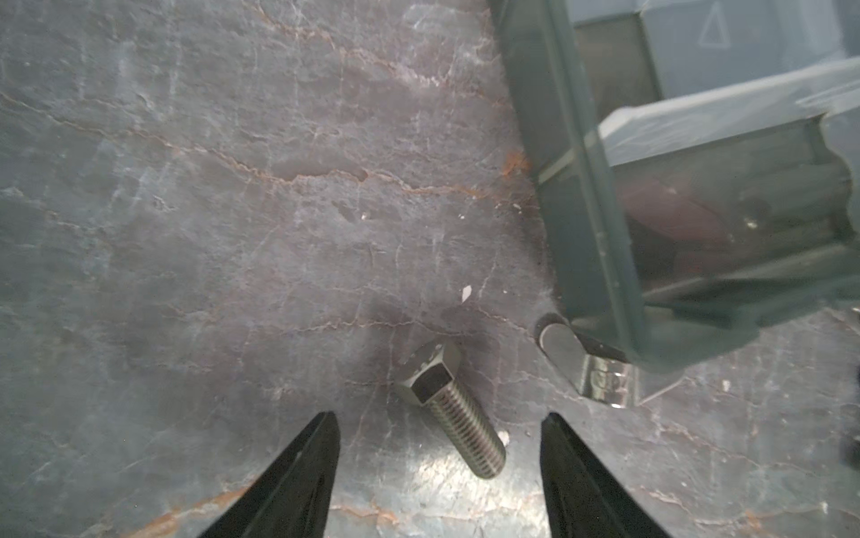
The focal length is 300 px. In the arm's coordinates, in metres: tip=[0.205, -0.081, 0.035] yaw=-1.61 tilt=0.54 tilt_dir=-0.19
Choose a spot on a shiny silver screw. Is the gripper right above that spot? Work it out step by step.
Shiny silver screw: pixel (458, 419)
Going straight down, the gripper lands at: (429, 413)
Offset right in the image ~ 0.010 m
Offset up in the image ~ -0.002 m
Image right, in the arm's axes = (cos(yaw), sin(yaw)) = (cos(-1.61), sin(-1.61)) = (-0.039, -0.999)
Image up, in the arm's axes = (-sin(yaw), cos(yaw)) = (0.999, -0.039)
Move = offset right * image right + offset up * image up = 0.010 * (-0.039, -0.999) + (-0.002) * (0.999, -0.039) = (-0.002, -0.010) m
Target = tip + move = (0.205, -0.081) + (-0.002, -0.010) = (0.203, -0.091) m
Length of the move = sqrt((-0.002)**2 + (-0.010)**2) = 0.010 m
Lined up (within 0.02 m)? 0.010 < 0.02, so yes
